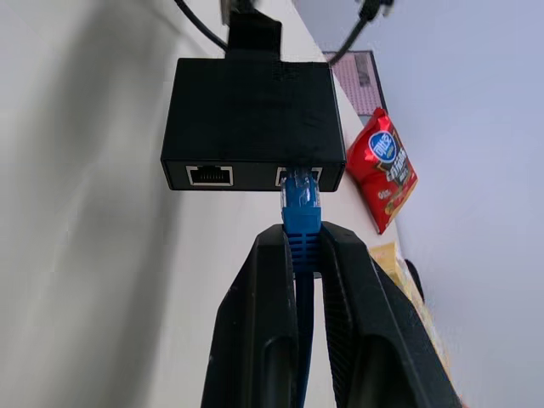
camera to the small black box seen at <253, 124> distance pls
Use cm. 11.6 cm
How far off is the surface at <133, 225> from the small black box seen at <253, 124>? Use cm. 9.7 cm
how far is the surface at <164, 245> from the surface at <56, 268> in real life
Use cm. 6.0 cm
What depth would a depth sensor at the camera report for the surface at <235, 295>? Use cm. 7.1 cm
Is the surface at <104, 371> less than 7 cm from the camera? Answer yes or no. no
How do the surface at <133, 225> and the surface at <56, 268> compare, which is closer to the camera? the surface at <56, 268>
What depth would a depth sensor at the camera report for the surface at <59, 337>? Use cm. 13.0 cm
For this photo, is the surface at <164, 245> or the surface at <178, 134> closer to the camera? the surface at <178, 134>
